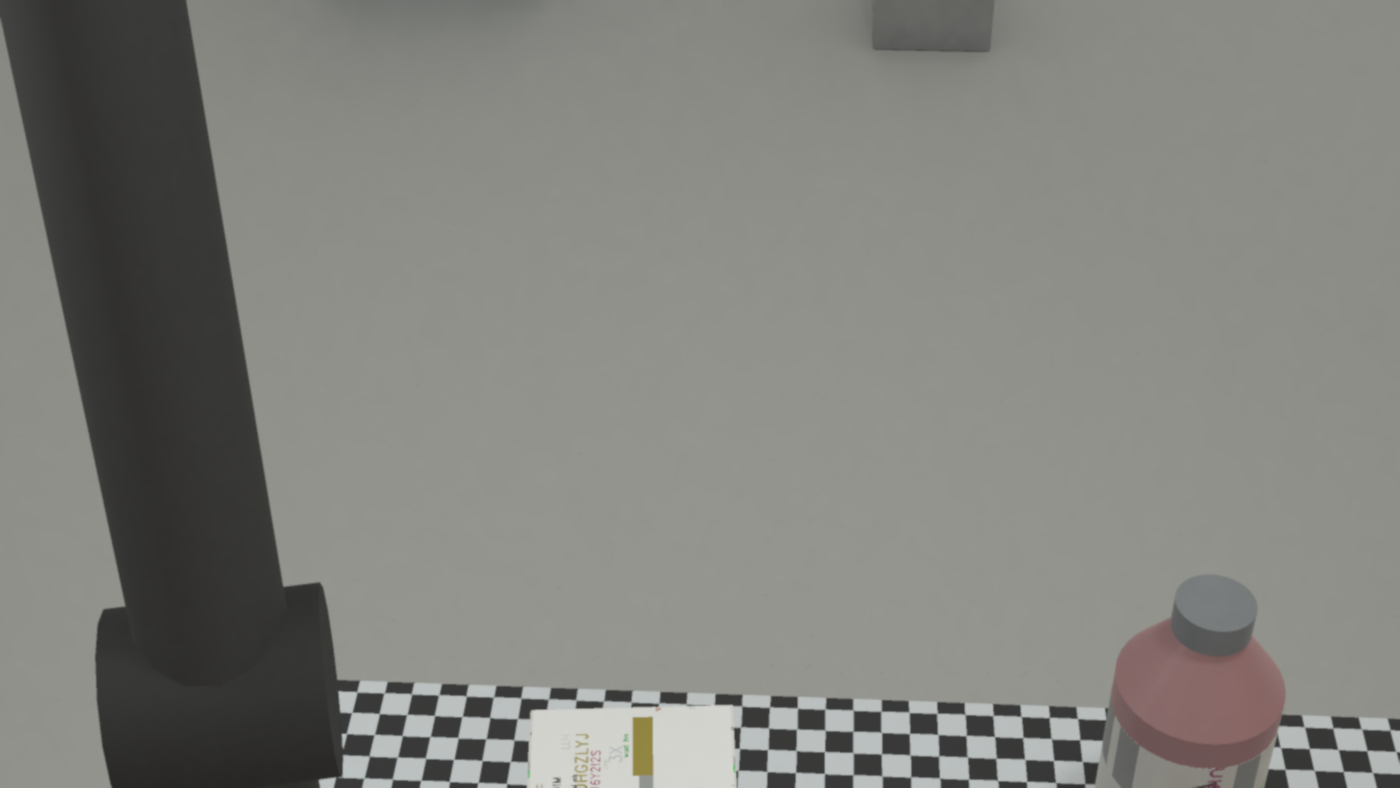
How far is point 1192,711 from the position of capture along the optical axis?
76.5 cm

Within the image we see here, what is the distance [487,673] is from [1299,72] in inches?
55.26

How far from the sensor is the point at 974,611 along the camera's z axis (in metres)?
1.884

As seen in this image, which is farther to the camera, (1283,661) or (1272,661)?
(1283,661)

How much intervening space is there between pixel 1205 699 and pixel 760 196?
169.2 centimetres

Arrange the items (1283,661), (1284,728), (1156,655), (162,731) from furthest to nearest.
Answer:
(1283,661), (1284,728), (1156,655), (162,731)

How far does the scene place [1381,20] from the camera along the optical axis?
8.948 ft

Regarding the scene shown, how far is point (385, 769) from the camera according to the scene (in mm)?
882

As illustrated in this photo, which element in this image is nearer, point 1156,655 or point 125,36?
point 125,36

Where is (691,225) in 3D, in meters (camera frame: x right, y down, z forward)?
(-0.010, -0.194, 2.371)

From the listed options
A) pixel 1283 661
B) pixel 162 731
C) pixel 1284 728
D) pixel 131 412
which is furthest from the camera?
pixel 1283 661

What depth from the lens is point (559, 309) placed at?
7.374 feet

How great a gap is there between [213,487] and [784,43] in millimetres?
2149

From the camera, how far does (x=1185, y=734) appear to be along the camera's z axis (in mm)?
766

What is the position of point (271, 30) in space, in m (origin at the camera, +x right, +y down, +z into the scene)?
(-0.568, -0.482, 2.733)

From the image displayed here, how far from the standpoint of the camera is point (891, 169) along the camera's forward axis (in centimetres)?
245.8

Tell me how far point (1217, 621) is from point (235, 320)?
373mm

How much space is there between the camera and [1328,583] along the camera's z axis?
6.260 ft

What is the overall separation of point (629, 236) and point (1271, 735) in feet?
5.362

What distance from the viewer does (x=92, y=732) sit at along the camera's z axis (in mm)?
1780

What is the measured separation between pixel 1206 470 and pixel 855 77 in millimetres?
819

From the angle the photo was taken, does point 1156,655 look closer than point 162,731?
No

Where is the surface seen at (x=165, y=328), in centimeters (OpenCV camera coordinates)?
(-15.2, -1.9, 58.7)
